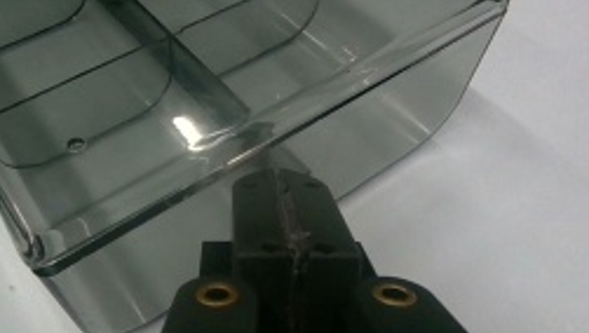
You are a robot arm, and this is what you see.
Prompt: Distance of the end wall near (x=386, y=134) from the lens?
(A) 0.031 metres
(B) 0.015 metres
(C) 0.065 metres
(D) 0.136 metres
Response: (D)

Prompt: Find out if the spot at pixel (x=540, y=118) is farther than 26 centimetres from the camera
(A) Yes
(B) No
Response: (B)

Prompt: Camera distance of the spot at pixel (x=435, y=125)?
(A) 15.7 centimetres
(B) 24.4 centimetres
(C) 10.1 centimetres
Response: (A)

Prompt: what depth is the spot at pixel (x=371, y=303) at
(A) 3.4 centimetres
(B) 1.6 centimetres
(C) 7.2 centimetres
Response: (C)

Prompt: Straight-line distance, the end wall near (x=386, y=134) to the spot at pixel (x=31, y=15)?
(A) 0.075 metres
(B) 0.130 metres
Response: (B)

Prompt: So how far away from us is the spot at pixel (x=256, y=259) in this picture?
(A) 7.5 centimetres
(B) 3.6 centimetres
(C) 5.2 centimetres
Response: (A)

